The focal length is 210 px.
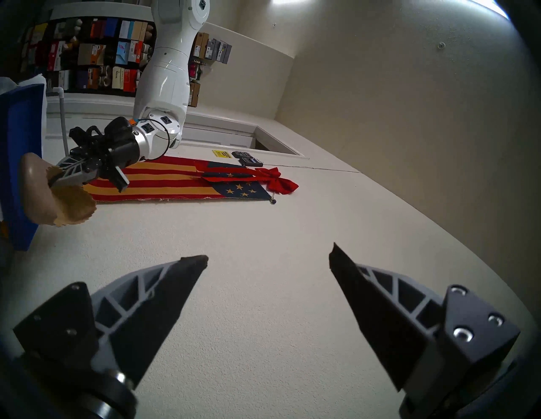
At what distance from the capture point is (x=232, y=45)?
2.085 meters

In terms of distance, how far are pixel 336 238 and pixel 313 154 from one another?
1.307m

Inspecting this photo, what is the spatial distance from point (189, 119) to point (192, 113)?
0.055 meters

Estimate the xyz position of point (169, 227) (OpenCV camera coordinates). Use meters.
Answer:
(-0.297, 0.067, 0.605)

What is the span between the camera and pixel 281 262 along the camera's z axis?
0.628 m

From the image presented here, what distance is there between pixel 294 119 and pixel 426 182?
5.815 ft

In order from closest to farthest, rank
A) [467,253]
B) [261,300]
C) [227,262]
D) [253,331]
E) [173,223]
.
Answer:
[253,331], [261,300], [227,262], [173,223], [467,253]

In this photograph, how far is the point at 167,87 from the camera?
41.7cm

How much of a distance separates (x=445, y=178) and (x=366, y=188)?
58.5 centimetres

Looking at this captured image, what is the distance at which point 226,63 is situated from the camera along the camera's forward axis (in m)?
2.178

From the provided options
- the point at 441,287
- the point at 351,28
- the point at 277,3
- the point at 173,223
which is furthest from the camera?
the point at 277,3

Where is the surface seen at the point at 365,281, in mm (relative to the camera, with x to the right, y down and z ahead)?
(40, 32, 81)

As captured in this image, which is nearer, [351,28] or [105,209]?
[105,209]

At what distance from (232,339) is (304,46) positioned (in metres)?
3.022

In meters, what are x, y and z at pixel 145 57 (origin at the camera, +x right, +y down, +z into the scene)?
(-1.129, -1.370, 1.642)

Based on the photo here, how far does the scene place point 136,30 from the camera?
4.773 ft

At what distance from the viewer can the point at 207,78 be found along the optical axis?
218.4cm

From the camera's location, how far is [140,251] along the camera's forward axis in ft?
1.640

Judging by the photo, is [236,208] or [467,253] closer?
[236,208]

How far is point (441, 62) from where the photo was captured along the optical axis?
1.215 metres

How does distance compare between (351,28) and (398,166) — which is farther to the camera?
(351,28)

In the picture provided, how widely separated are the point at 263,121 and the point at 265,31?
5.736ft

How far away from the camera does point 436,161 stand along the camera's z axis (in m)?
1.382
